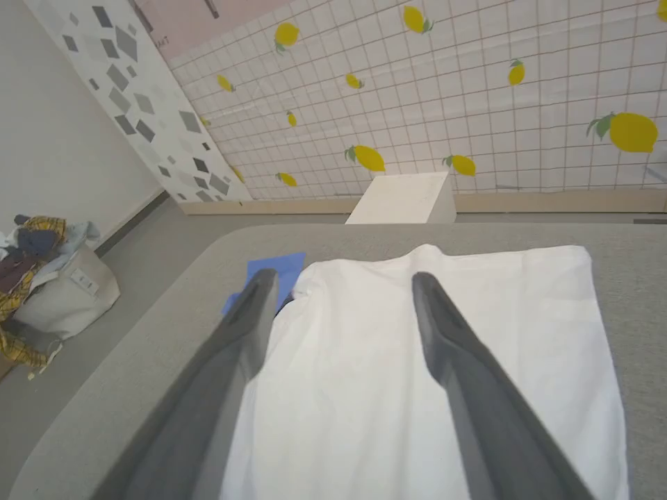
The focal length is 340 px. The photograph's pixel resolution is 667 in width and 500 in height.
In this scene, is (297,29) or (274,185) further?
(274,185)

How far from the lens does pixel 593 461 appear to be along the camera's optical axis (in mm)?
199

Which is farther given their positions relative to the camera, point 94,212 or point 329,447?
point 94,212

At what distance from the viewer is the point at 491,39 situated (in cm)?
65.2

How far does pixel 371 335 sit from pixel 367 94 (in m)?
0.702

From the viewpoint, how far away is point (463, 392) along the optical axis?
2.85 inches

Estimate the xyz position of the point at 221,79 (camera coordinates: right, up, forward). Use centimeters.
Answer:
(-33.4, 51.0, 101.6)

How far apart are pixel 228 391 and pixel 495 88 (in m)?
0.821

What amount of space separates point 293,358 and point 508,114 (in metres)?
0.699

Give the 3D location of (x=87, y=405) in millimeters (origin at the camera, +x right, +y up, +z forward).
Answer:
(-316, -201, 431)

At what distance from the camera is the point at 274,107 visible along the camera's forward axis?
3.296 ft

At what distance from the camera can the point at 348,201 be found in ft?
3.756

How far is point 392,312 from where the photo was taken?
33.9 centimetres

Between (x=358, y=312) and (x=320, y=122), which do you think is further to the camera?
(x=320, y=122)

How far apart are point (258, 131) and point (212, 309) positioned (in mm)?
786

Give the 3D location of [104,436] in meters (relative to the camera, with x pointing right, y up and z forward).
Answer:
(-0.257, -0.210, 0.376)

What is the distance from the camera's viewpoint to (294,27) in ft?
2.645

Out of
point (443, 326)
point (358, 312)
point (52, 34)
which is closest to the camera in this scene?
point (443, 326)

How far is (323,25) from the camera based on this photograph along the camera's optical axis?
0.775 metres

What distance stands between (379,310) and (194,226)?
1.474 metres

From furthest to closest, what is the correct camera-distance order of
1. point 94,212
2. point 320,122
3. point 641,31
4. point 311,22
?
point 94,212 → point 320,122 → point 311,22 → point 641,31

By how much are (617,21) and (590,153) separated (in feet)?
0.828

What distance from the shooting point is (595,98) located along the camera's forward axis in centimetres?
63.8
